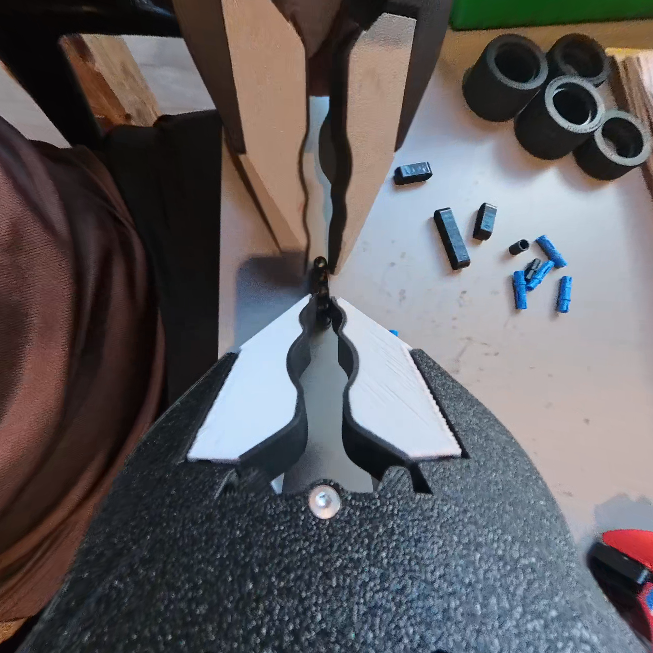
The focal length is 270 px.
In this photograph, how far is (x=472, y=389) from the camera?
0.158 m

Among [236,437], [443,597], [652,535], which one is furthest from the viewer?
[652,535]

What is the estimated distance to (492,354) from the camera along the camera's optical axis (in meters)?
0.163

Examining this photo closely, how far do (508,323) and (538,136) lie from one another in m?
0.125

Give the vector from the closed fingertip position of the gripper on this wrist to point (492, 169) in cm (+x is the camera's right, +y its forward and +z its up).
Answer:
(11.2, 3.1, 9.2)

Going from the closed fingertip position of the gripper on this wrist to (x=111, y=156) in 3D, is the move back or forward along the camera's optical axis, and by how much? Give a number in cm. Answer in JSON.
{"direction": "forward", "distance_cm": 10.5}

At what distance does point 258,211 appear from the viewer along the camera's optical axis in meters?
0.162

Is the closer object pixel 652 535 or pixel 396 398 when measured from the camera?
pixel 396 398

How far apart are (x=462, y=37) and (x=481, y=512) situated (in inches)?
11.56

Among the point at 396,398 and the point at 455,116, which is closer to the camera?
the point at 396,398

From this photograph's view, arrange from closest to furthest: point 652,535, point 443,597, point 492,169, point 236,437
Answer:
point 443,597 → point 236,437 → point 652,535 → point 492,169

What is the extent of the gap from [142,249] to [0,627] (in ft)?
1.065

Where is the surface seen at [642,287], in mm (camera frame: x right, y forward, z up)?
(208, 180, 26)

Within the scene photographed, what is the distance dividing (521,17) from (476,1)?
46mm

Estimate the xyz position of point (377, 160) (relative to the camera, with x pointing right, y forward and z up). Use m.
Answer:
(0.022, 0.119, 0.072)

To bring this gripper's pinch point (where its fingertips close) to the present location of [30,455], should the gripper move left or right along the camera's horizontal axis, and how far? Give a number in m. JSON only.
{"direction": "left", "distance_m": 0.150}

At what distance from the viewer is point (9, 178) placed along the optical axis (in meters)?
0.143

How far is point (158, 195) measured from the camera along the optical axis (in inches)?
9.78

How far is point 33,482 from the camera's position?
150 millimetres

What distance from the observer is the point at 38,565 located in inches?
7.37

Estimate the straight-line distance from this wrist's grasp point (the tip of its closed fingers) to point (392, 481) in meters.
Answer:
0.107

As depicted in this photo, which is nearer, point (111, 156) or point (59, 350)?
point (59, 350)

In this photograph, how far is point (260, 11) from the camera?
83mm

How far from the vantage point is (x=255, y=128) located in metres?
0.099

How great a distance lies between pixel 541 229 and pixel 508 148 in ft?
0.202

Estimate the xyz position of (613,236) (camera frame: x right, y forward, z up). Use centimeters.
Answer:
(19.3, 18.4, 6.1)

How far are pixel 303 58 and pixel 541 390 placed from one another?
199mm
